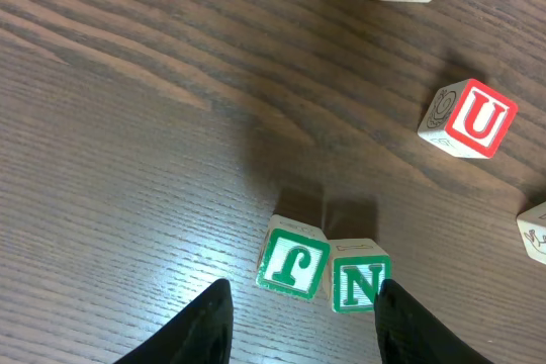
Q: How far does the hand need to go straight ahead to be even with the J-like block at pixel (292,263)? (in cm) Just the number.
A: 5.4
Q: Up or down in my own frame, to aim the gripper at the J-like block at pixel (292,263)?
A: down
